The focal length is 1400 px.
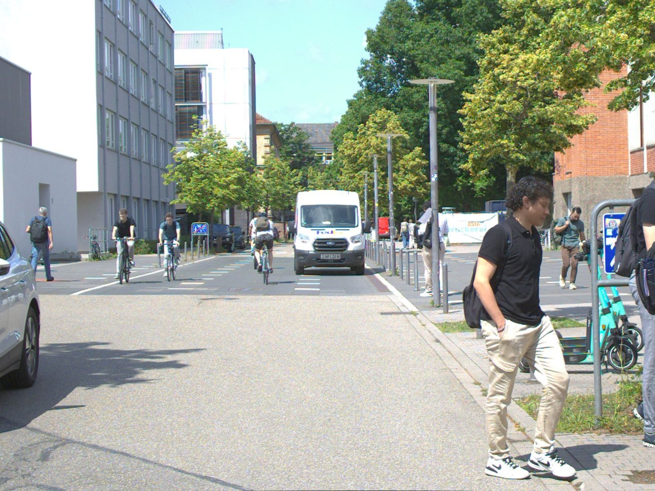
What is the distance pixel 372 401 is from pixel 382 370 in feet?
8.04

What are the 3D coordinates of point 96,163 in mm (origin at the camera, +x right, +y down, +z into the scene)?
(-11199, -3949, 68310)

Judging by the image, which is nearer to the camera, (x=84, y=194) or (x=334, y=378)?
(x=334, y=378)

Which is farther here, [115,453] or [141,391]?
[141,391]

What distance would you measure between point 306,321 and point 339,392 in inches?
321

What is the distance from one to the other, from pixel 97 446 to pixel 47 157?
46.4 meters

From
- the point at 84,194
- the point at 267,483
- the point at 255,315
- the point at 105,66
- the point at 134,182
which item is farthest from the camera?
the point at 134,182

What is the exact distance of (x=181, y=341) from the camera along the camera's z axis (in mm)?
17455

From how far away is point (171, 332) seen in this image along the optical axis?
18.7 meters

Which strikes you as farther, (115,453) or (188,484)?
(115,453)

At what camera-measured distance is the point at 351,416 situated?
11.1 m

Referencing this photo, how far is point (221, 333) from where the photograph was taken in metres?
18.9

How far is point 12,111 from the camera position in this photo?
55.5m

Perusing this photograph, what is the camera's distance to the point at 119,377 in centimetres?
1367

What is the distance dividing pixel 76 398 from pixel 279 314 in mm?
10452

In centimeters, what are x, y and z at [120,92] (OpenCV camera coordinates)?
(-1059, -775, 7184)

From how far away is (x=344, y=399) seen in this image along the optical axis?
12083 mm

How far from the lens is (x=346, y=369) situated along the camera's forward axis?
1438 cm

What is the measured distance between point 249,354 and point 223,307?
8777mm

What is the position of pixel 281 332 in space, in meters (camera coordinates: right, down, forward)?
(-0.62, 1.17, 19.09)

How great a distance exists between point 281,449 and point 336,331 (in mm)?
9649

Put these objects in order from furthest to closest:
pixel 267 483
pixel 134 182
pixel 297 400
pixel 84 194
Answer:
pixel 134 182 → pixel 84 194 → pixel 297 400 → pixel 267 483

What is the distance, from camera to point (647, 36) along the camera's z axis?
944cm
